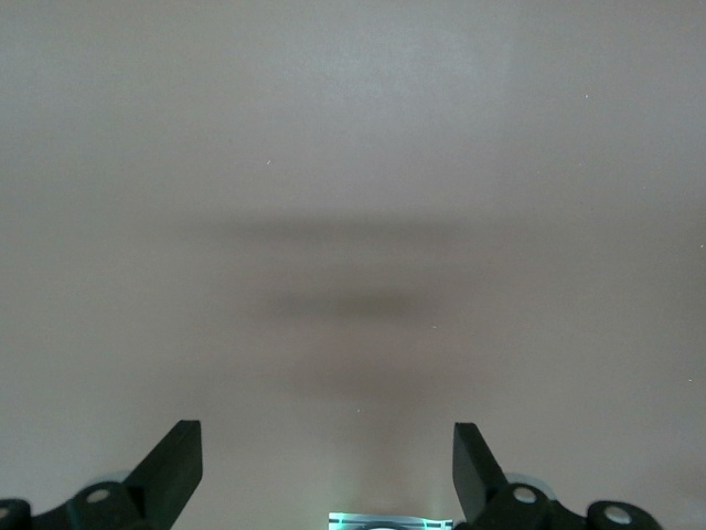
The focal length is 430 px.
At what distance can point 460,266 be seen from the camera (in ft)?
1.779

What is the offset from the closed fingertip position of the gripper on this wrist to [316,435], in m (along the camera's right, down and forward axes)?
(-0.049, 0.182, 0.464)

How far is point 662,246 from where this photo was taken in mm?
528

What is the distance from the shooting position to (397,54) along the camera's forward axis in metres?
0.470

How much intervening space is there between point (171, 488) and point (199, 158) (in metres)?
0.453

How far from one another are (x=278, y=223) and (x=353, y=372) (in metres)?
0.229

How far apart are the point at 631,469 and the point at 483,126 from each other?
1.812ft

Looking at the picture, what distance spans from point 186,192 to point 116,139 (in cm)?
10.1

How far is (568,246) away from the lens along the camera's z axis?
0.531 metres

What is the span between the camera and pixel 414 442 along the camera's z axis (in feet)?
2.058

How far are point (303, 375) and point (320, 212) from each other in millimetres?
232

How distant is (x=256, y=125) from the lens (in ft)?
1.631

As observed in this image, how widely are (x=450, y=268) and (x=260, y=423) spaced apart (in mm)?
354

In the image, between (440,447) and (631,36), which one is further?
(440,447)

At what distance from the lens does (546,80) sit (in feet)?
1.555

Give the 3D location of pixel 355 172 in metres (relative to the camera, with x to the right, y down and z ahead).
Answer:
(-0.001, -0.116, 0.510)

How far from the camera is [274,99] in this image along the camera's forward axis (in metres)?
0.488

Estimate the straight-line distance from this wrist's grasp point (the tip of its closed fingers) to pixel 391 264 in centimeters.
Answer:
38.9

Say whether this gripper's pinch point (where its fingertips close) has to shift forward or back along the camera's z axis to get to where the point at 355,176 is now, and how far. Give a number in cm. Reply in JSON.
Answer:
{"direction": "forward", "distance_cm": 34.7}

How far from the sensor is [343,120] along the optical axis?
1.617 feet

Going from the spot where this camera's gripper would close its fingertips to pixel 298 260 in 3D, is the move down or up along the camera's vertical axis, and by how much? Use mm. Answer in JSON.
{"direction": "up", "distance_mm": 75}

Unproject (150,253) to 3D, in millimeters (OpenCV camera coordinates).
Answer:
(-266, -21, 550)

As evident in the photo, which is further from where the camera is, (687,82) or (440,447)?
(440,447)

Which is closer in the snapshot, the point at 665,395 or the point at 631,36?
the point at 631,36

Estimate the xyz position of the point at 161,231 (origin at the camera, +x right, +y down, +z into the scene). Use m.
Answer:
(-0.247, -0.049, 0.540)
